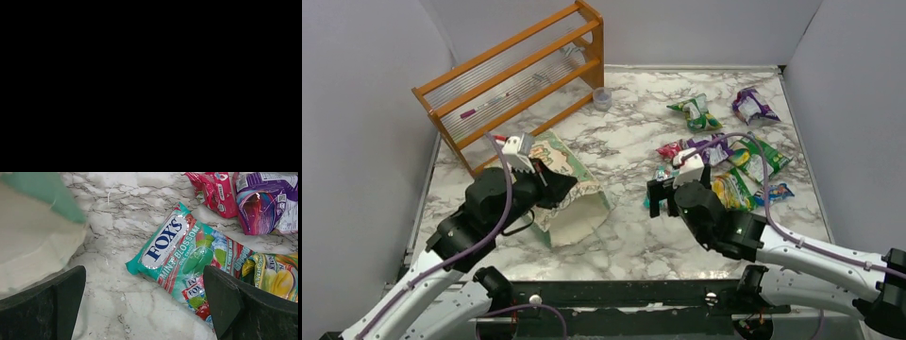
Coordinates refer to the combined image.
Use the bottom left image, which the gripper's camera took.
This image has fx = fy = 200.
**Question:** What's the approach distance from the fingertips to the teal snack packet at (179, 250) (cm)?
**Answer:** Roughly 9.4 cm.

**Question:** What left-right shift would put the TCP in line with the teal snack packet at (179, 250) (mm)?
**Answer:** 45 mm right, more or less.

